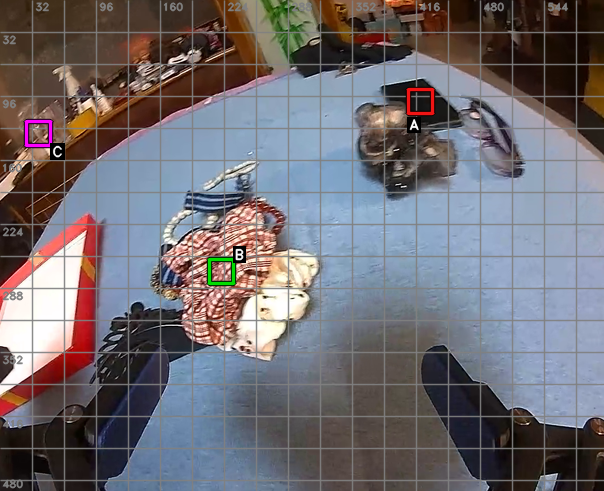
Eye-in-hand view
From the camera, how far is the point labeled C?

It's roughly 29.9 inches from the lens.

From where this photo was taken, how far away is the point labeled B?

It's 7.5 inches away.

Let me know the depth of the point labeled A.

Roughly 15.1 inches from the viewpoint.

